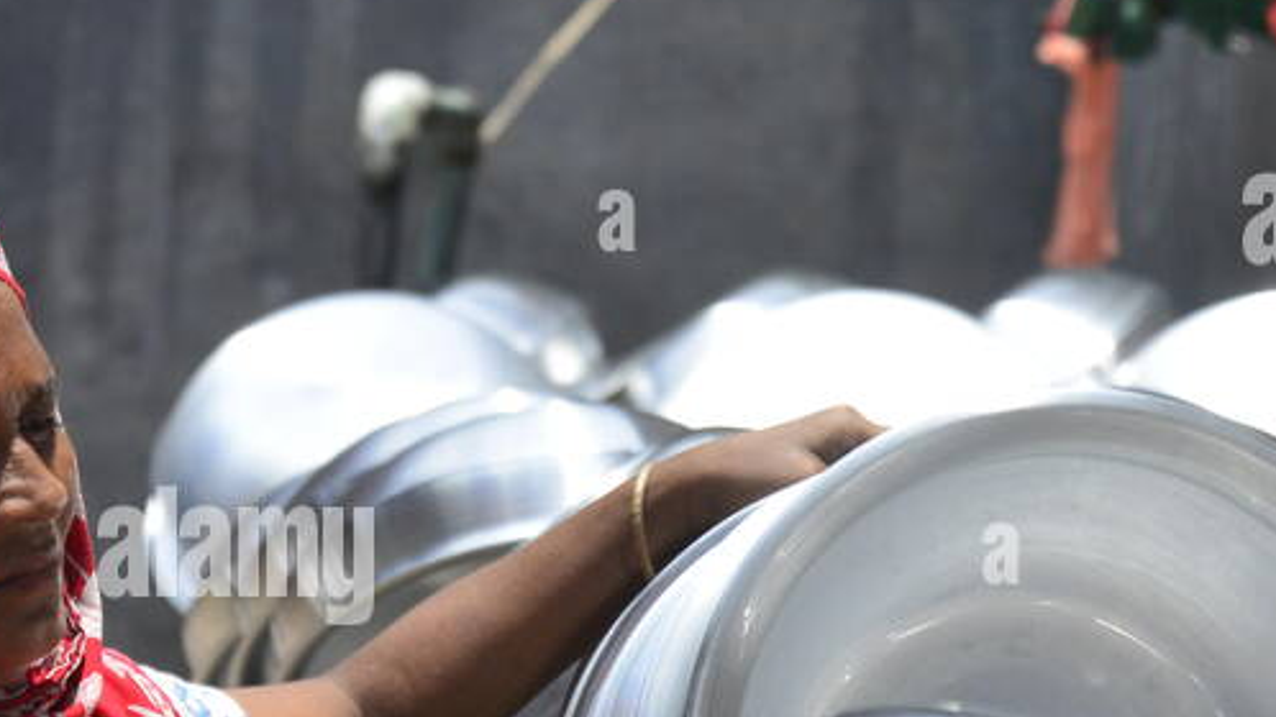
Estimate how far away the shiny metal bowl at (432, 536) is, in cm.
235.4
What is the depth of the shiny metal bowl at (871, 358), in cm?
264.6
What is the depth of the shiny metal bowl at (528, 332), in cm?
352.3
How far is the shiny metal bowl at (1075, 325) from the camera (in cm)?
317.8
